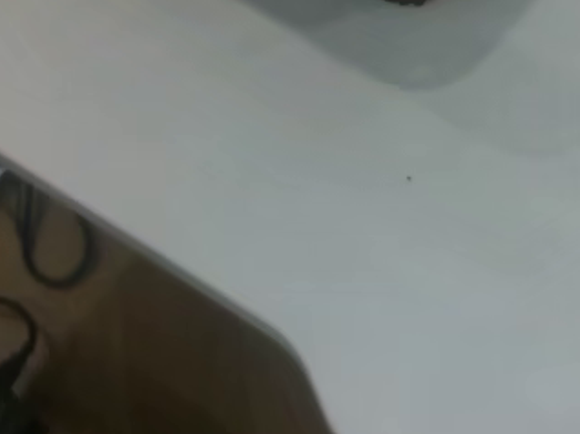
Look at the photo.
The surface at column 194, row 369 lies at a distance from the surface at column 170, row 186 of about 80.4cm.
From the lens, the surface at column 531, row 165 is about 45.9cm away.
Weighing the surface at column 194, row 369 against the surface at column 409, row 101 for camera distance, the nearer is the surface at column 409, row 101.
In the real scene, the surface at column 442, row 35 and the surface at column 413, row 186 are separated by 7.7cm, point to point.
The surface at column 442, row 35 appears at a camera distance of 48.8cm.
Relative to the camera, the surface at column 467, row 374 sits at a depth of 42.4cm.
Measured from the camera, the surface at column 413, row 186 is 45.8cm away.
